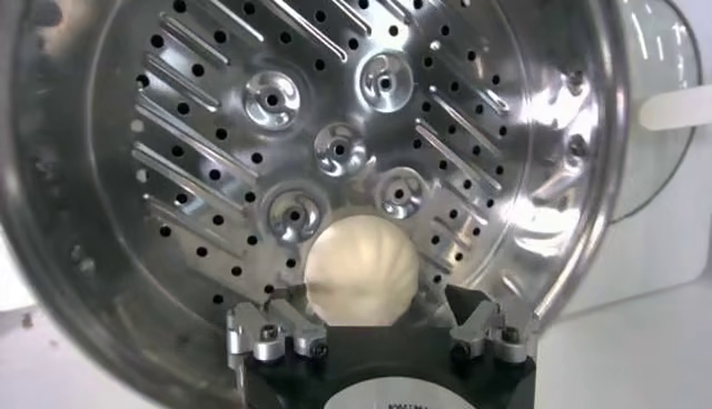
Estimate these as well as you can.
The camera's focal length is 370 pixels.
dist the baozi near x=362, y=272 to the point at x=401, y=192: 0.067 m.
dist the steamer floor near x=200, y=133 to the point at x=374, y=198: 0.115 m.
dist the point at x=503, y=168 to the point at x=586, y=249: 0.081 m.
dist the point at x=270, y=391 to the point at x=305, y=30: 0.190 m.
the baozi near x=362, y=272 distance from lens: 0.213 m.
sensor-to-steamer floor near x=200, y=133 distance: 0.214 m.
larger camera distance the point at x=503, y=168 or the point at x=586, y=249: The point at x=503, y=168.
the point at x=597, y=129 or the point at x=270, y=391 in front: The point at x=270, y=391.
